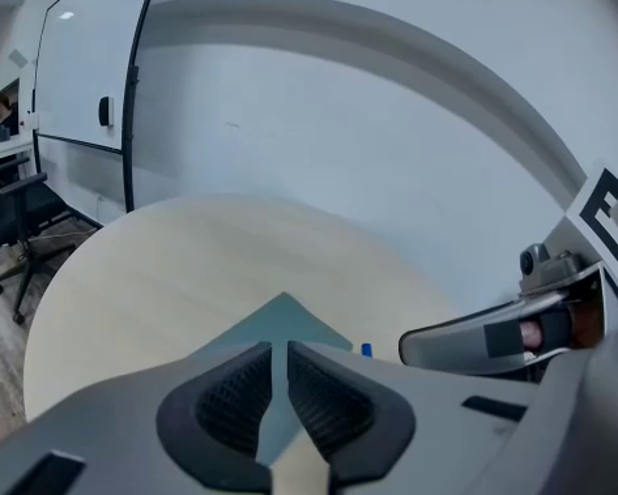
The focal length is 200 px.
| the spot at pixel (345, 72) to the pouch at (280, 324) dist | 922mm |
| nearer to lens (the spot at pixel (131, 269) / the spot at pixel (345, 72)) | the spot at pixel (131, 269) |
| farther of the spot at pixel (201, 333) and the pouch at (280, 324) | the pouch at (280, 324) |
